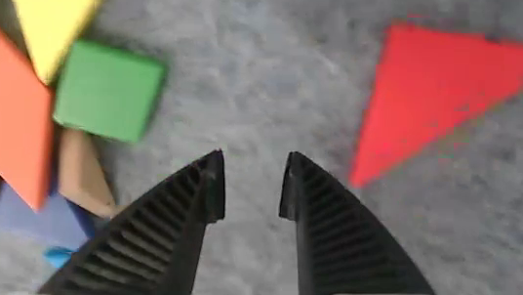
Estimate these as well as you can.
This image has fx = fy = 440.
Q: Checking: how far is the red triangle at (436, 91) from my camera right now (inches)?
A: About 6.9 inches
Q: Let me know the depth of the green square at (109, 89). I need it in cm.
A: About 17.2 centimeters
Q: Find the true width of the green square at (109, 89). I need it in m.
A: About 0.038 meters
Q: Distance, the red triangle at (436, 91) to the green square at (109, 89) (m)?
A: About 0.128 meters
